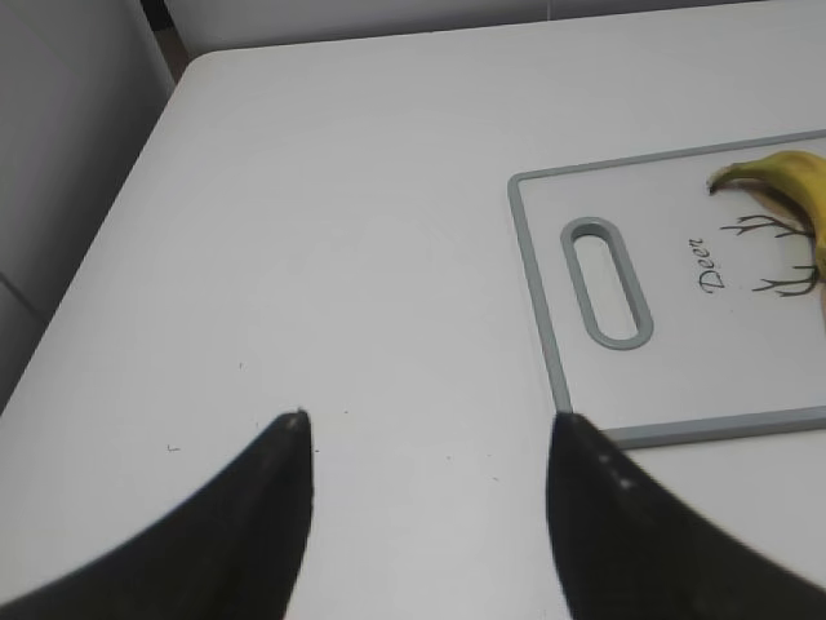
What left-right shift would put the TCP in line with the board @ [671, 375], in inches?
Right 5.7 in
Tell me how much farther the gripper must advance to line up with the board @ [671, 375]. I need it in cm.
Around 23.0 cm
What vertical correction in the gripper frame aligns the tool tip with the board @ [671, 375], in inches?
Down 4.0 in
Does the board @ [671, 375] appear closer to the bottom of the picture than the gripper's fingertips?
No
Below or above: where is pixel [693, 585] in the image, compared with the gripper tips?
Below
